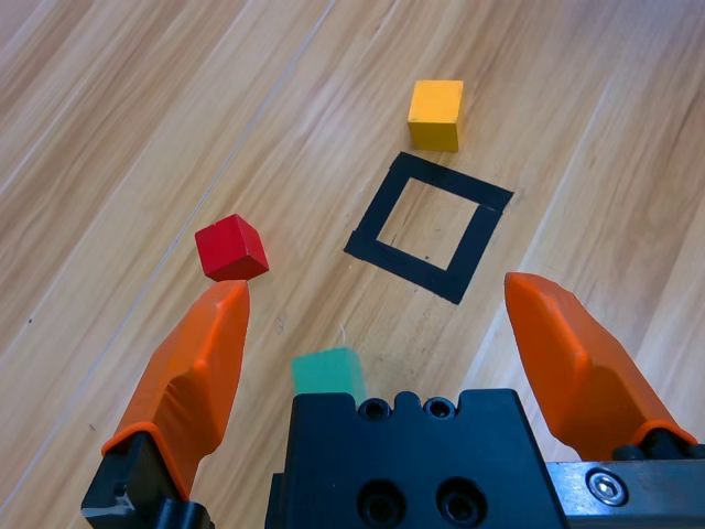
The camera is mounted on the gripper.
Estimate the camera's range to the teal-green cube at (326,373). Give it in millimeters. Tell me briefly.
Measured from the camera, the teal-green cube at (326,373) is 290 millimeters away.
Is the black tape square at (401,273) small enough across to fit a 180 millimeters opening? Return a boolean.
True
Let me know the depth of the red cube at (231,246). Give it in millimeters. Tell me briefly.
Relative to the camera, the red cube at (231,246) sits at a depth of 340 millimeters.
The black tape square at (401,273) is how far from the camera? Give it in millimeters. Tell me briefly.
In camera coordinates, the black tape square at (401,273) has a depth of 342 millimeters.
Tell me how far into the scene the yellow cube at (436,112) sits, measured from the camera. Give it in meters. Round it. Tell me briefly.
The yellow cube at (436,112) is at a depth of 0.34 meters.
